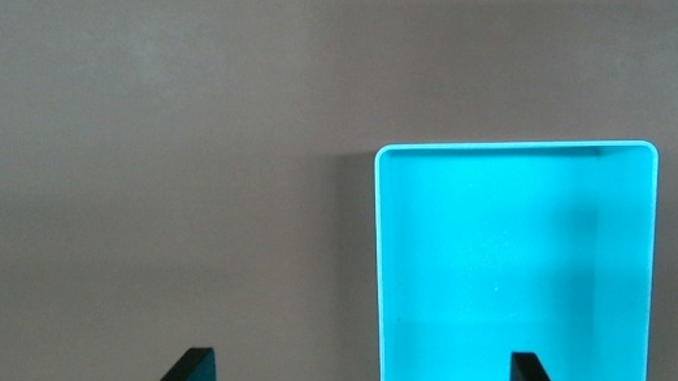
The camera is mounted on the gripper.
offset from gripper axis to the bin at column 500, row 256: 12 cm to the right and 7 cm down
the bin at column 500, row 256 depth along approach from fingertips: 37 cm
